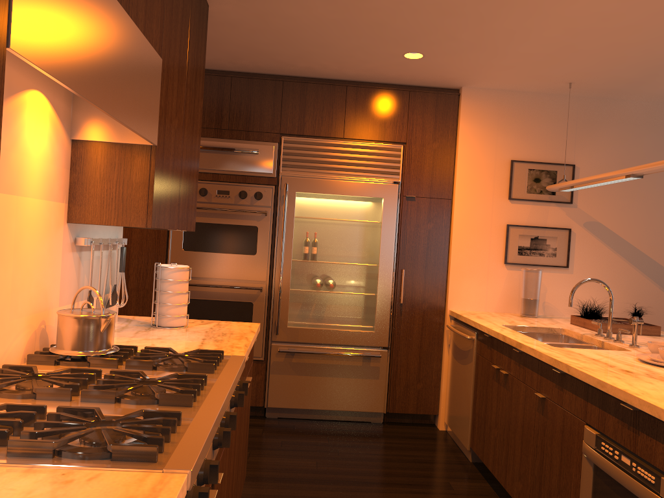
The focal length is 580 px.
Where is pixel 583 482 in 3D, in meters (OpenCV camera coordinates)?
(0.98, 0.91, 2.25)

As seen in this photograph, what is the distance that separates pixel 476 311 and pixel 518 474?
1.56 metres

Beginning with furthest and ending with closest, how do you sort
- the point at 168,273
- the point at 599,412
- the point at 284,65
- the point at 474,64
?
the point at 284,65 → the point at 474,64 → the point at 168,273 → the point at 599,412

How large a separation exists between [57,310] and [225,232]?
2228mm

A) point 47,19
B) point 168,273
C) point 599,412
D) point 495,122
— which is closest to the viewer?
point 47,19

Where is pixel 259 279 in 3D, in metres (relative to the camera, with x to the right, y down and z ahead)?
(-0.54, 0.23, 4.28)

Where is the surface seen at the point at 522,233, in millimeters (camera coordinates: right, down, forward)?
(1435, -120, 4337)

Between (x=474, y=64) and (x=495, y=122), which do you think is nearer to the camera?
(x=474, y=64)

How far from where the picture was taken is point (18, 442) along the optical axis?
110cm

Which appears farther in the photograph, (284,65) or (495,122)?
(495,122)

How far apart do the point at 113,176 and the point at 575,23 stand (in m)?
2.45

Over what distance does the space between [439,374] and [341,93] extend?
2.25 metres

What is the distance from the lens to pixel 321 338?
4.30 meters

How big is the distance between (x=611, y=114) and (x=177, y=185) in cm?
345

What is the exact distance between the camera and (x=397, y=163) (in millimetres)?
4346

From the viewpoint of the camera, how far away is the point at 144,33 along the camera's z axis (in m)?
1.88

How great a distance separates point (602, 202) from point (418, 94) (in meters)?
1.62

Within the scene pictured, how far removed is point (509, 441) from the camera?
3.05 metres

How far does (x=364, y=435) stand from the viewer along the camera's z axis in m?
4.12

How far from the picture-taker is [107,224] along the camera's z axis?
2.11 meters

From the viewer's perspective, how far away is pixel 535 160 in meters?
4.35

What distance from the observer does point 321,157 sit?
4316mm

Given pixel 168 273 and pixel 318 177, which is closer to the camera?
pixel 168 273
